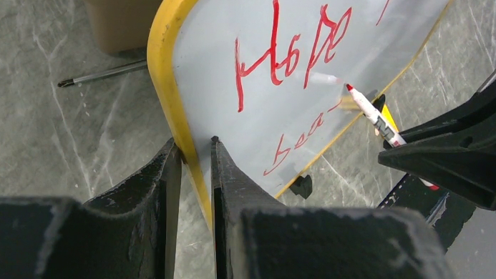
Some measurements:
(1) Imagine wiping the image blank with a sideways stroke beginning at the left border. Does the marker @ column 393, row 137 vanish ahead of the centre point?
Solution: No
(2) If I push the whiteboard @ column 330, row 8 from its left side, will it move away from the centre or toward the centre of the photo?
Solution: Away from the centre
